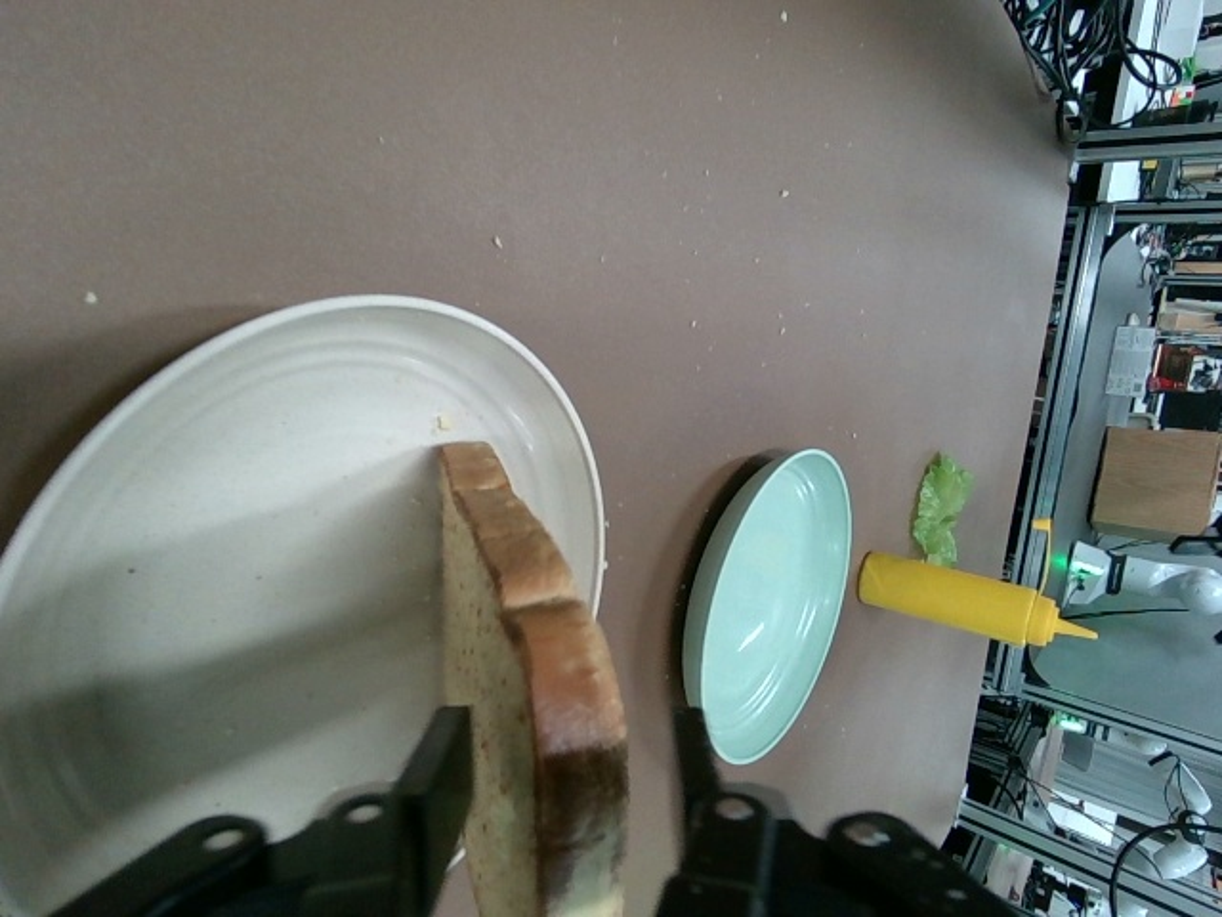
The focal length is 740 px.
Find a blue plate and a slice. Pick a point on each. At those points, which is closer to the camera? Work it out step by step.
Blue plate: pixel (774, 564), depth ~ 49.4 cm
Slice: pixel (527, 660), depth ~ 14.5 cm
Compare the depths: 14.5 < 49.4
Answer: slice
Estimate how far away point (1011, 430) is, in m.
1.153
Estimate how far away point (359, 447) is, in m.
0.226
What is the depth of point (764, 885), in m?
0.094
